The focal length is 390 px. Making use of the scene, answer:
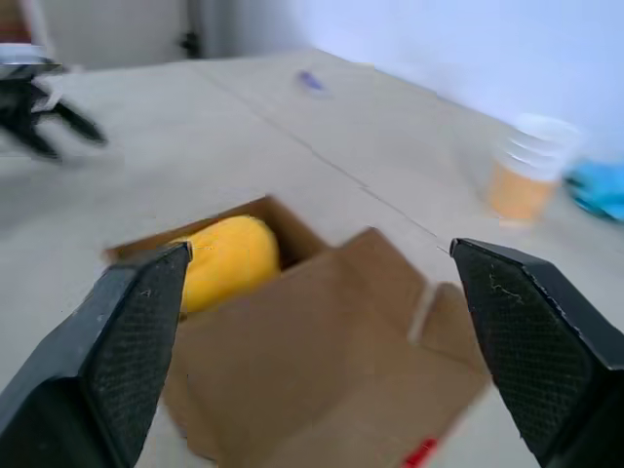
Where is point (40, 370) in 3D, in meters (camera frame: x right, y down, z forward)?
(-0.039, 0.020, 0.055)

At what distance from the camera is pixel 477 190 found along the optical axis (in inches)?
19.30

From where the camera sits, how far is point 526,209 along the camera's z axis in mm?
428

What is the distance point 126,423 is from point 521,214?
1.522 feet

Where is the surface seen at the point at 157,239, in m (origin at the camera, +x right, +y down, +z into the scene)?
(-0.116, 0.005, 0.298)

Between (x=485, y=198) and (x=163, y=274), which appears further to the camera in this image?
(x=485, y=198)

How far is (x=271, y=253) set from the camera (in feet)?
0.922

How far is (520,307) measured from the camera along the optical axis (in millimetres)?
72

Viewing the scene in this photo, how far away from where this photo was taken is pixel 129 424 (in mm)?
66

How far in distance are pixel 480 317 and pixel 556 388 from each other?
2.5 centimetres

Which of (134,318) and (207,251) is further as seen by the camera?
(207,251)

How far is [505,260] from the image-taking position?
3.01 inches

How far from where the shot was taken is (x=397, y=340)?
0.256 m

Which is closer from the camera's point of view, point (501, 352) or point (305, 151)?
point (501, 352)

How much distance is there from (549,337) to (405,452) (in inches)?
6.92

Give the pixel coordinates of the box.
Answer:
[322, 391]

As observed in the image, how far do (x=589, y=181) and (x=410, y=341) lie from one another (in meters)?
0.389

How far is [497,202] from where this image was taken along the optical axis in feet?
1.450
